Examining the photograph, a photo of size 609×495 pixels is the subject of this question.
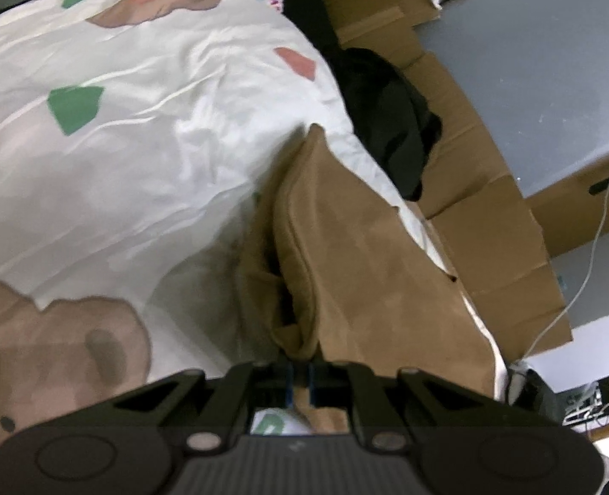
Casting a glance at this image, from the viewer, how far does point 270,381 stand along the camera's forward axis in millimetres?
103

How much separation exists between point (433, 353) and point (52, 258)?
1.397 feet

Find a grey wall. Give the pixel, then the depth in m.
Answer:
(534, 80), 0.449 m

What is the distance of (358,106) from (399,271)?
0.963ft

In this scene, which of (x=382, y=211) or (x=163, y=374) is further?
(x=382, y=211)

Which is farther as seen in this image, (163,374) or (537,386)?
(537,386)

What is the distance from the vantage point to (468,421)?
0.06 meters

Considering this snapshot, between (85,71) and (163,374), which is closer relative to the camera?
(163,374)

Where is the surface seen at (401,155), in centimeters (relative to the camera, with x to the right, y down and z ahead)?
(16.7, -16.1, 51.7)

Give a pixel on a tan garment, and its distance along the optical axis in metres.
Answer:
[368, 272], 0.333 metres

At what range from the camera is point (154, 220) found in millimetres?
203

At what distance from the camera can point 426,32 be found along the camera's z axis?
20.26 inches

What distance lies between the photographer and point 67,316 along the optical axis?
0.454 ft

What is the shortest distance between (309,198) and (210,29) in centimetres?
24.2

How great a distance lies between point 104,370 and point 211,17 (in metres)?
0.39

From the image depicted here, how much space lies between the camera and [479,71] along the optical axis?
502 millimetres

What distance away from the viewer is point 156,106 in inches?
9.83

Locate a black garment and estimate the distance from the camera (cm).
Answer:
(393, 114), 48.6 cm

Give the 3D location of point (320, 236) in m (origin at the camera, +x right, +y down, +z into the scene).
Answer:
(0.015, -0.011, 0.303)

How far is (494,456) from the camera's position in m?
0.04

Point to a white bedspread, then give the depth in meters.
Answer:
[130,144], 0.213 meters
